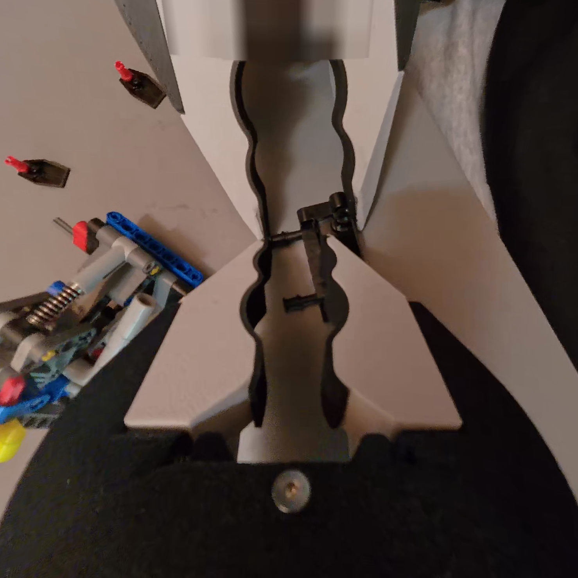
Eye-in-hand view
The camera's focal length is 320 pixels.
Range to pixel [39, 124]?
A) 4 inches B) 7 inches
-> B
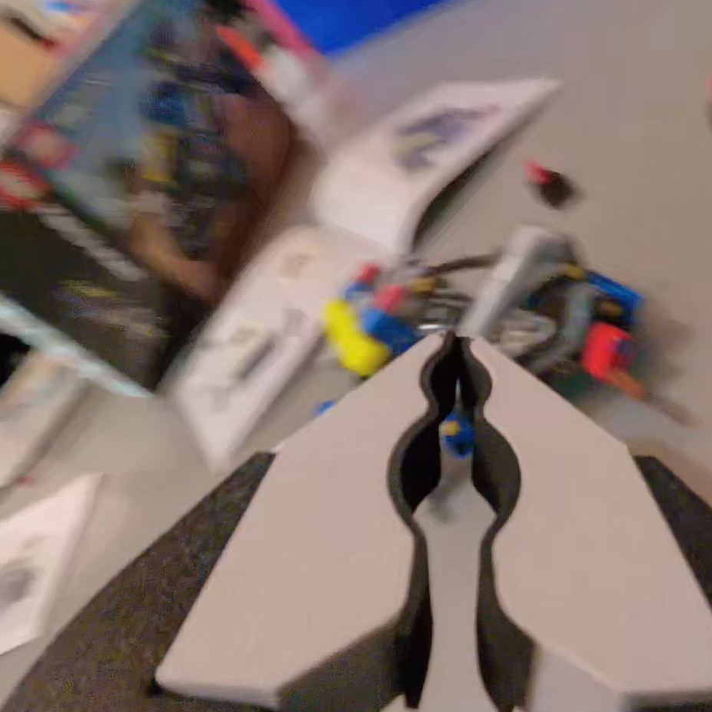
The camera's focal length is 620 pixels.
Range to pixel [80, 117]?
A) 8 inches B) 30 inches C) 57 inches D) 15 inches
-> D
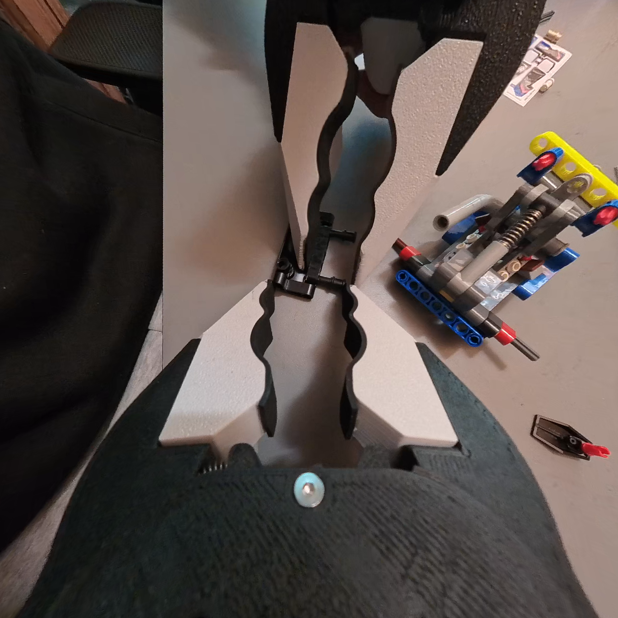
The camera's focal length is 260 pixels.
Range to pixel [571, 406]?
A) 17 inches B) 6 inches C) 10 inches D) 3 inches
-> B
